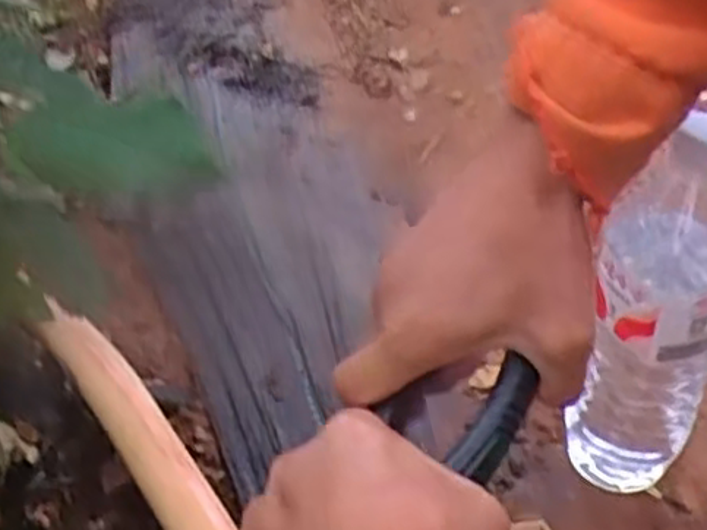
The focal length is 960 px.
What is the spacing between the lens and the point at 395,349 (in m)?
0.370

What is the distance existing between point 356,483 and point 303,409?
242mm

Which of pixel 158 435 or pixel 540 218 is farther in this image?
pixel 158 435

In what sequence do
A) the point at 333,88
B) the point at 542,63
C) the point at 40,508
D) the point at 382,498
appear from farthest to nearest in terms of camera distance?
the point at 333,88 > the point at 40,508 > the point at 542,63 > the point at 382,498

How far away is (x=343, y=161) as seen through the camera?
0.769 meters

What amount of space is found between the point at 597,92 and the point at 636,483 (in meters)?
0.299

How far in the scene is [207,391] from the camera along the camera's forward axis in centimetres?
55.5

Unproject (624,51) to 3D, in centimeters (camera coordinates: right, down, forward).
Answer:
(9.5, -7.4, 33.1)

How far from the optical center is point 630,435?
523 mm

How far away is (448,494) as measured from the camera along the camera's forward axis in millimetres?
329

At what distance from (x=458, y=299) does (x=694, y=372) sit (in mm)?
196

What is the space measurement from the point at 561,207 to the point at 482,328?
0.054 metres

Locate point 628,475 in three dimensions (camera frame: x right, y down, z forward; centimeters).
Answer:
(16.0, 12.2, 55.1)

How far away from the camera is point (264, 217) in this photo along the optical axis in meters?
0.686

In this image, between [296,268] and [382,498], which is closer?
[382,498]

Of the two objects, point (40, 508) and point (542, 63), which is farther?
point (40, 508)

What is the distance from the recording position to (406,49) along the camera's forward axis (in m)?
0.957

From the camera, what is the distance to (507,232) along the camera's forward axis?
35.5 centimetres

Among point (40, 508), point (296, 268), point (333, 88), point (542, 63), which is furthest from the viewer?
point (333, 88)

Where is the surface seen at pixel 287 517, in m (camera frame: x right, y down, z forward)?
(-0.022, 0.086, 0.329)

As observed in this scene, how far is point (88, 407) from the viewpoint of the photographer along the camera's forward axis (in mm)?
480

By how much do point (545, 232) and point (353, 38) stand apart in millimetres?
631

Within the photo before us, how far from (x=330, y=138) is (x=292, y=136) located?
3.1 centimetres
